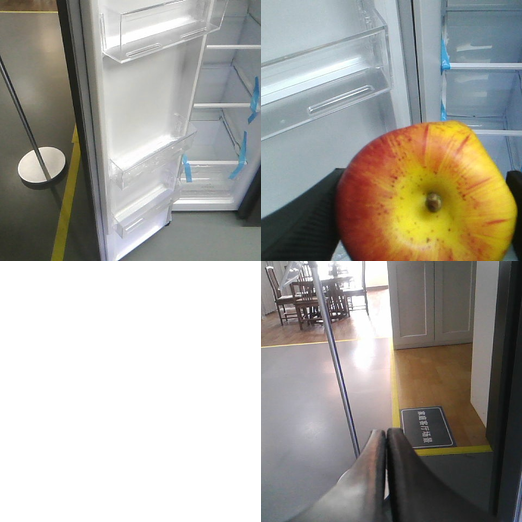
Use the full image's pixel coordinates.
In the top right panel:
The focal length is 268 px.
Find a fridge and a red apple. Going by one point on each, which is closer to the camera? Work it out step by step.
Fridge: at (490, 66), depth ≈ 65.3 cm
Red apple: at (426, 199), depth ≈ 9.5 cm
Comparison: 9.5 < 65.3
Closer to the camera: red apple
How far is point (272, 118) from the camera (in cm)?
29.7
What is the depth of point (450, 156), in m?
0.095
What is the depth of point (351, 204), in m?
0.091
